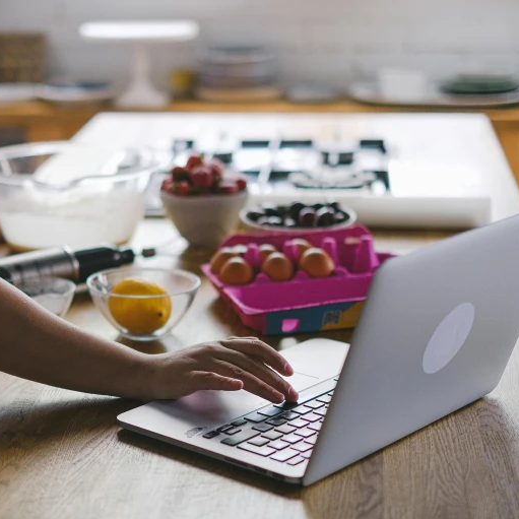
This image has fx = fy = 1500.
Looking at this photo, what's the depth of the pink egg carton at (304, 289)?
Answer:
The range from the camera to the pink egg carton at (304, 289) is 1.80 m.
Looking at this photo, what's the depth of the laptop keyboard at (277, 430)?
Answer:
The range from the camera to the laptop keyboard at (277, 430) is 1.49 m.
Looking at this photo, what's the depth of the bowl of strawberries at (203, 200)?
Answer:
The range from the camera to the bowl of strawberries at (203, 200) is 2.07 m.
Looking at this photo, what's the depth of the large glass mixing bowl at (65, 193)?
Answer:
The range from the camera to the large glass mixing bowl at (65, 193) is 2.06 m.
